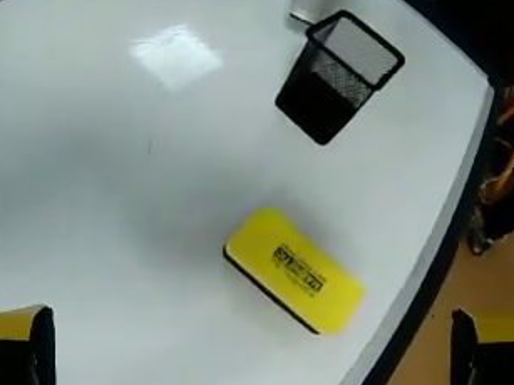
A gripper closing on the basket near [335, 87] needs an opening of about 6.9 centimeters.
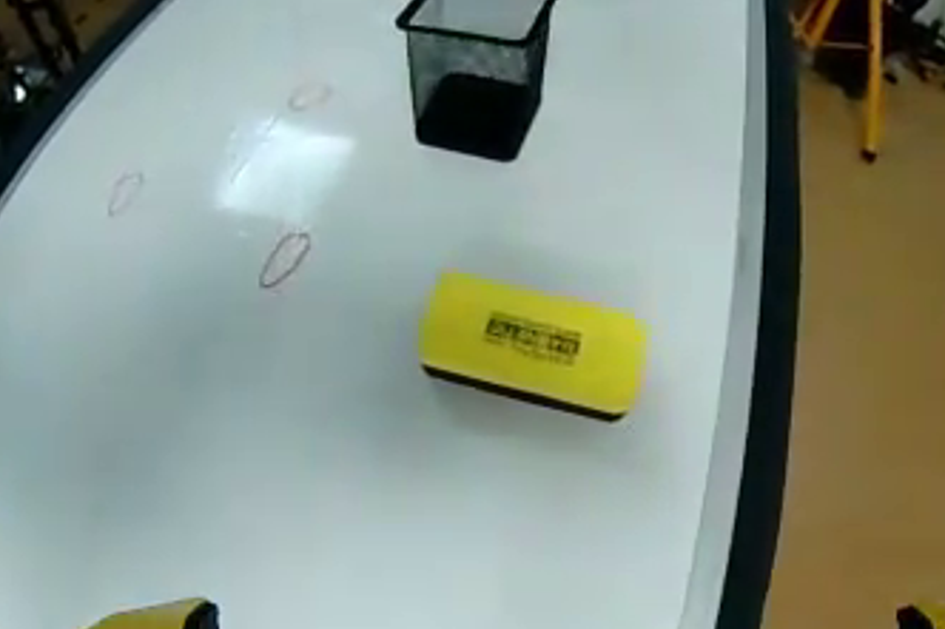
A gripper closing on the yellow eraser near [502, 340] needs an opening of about 5.3 centimeters.
